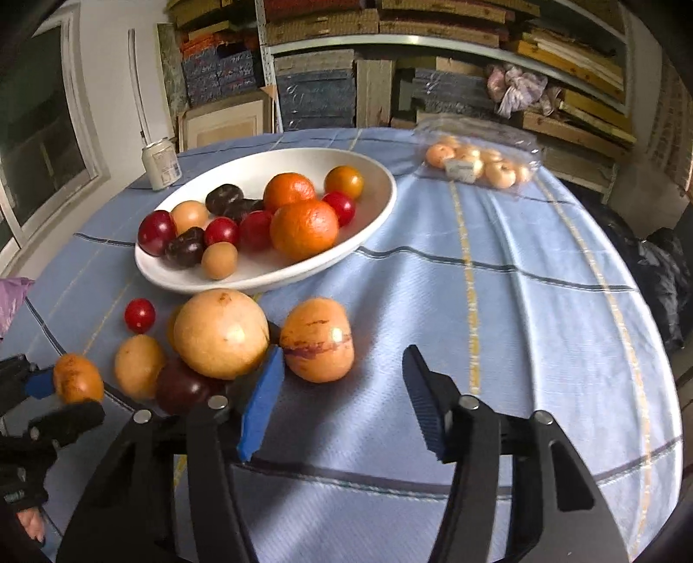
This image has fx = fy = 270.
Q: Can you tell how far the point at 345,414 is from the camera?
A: Approx. 123 millimeters.
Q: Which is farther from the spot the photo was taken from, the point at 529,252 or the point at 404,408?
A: The point at 529,252.
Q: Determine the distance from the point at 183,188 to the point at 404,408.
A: Approx. 327 millimeters.
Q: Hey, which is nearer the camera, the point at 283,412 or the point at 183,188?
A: The point at 283,412.
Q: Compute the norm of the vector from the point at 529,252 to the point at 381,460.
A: Approx. 215 millimeters.
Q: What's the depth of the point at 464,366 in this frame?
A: Approx. 139 millimeters.
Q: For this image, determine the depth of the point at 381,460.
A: Approx. 107 millimeters.
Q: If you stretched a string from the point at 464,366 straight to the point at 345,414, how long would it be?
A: Approx. 73 millimeters.
